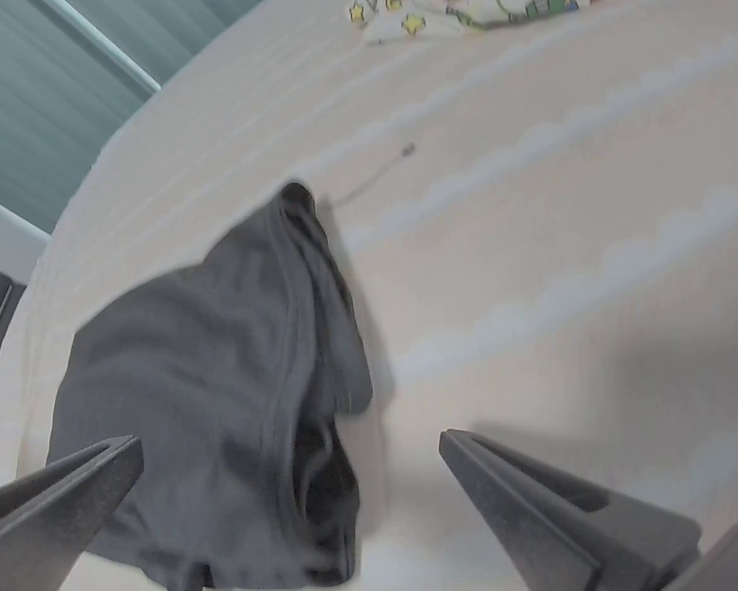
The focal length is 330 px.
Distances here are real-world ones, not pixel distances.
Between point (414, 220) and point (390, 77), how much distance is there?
15.0 centimetres

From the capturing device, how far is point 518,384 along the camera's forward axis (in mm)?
119

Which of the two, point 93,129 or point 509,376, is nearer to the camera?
point 509,376

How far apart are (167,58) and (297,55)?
1341 millimetres

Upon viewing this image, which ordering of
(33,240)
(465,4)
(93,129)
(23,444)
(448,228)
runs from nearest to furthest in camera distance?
(448,228)
(465,4)
(23,444)
(93,129)
(33,240)

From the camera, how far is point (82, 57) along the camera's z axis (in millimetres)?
910

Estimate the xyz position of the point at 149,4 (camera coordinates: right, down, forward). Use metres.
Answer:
(-0.851, -1.256, 0.864)

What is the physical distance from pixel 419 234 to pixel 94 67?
6.052ft

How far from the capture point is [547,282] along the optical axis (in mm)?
130

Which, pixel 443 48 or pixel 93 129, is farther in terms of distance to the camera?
pixel 93 129

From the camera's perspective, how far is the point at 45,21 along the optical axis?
683 millimetres

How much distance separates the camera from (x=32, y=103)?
37.45 inches

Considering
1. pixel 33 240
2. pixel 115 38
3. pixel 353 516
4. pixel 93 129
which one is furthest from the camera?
pixel 33 240

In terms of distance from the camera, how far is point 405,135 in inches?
7.87

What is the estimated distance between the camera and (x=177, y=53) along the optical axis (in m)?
1.09

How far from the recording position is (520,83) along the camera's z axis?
0.18 metres

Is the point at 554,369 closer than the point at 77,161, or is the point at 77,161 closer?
the point at 554,369

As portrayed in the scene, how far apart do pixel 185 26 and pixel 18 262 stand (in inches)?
75.13

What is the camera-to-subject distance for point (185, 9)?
944mm

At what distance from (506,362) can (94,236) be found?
650 mm

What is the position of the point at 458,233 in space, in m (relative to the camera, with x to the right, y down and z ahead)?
(0.043, -0.028, 0.157)

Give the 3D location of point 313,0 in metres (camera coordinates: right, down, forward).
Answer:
(-0.070, -0.559, 0.480)

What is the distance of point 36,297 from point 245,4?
1.40 m
